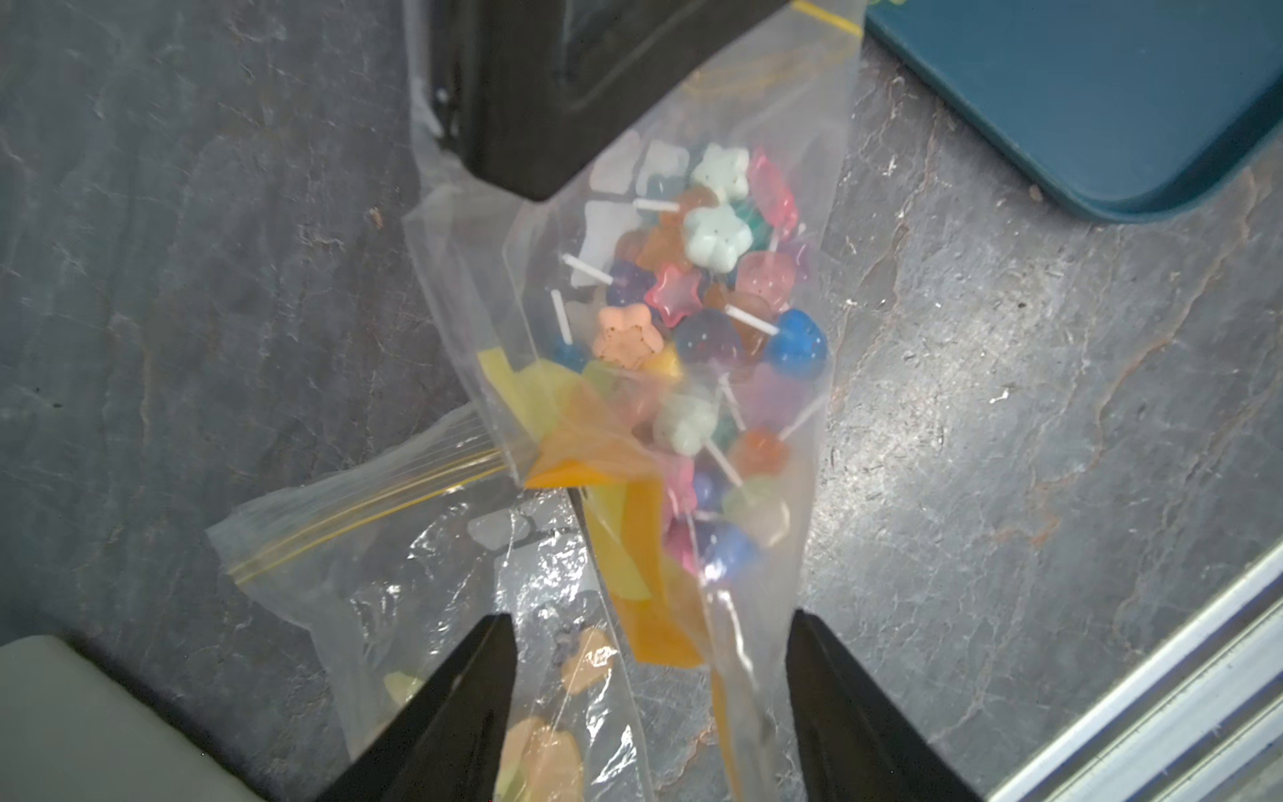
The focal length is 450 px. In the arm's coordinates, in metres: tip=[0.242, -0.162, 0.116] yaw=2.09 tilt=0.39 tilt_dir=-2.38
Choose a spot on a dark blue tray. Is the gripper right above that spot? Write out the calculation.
Dark blue tray: pixel (1124, 95)
Spot straight below the gripper: (672, 487)
Offset right in the image ≈ 0.166 m
Offset up in the image ≈ 0.142 m
Image right, in the arm's axes = (cos(yaw), sin(yaw)) = (cos(2.09), sin(2.09)) = (-0.496, 0.868)
Image up, in the arm's axes = (-sin(yaw), cos(yaw)) = (-0.868, -0.496)
Move = offset right × image right + offset up × image up = 0.166 × (-0.496, 0.868) + 0.142 × (-0.868, -0.496) = (-0.206, 0.074) m
New position = tip + move = (0.242, -0.162) + (-0.206, 0.074) = (0.036, -0.088) m
Distance to move = √((-0.206)² + 0.074²) = 0.219 m
Lined up (within 0.02 m)? 0.219 ≥ 0.02, so no
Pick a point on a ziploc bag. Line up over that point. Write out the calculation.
Ziploc bag: pixel (381, 555)
Spot straight below the gripper: (672, 487)
Offset right in the image ≈ -0.144 m
Offset up in the image ≈ -0.036 m
Image right, in the arm's axes = (cos(yaw), sin(yaw)) = (cos(2.09), sin(2.09)) = (-0.496, 0.868)
Image up, in the arm's axes = (-sin(yaw), cos(yaw)) = (-0.868, -0.496)
Move = offset right × image right + offset up × image up = -0.144 × (-0.496, 0.868) + (-0.036) × (-0.868, -0.496) = (0.103, -0.107) m
New position = tip + move = (0.242, -0.162) + (0.103, -0.107) = (0.345, -0.269) m
Distance to move = √(0.103² + (-0.107)²) = 0.149 m
Lined up to begin with (within 0.02 m)? 0.149 ≥ 0.02, so no
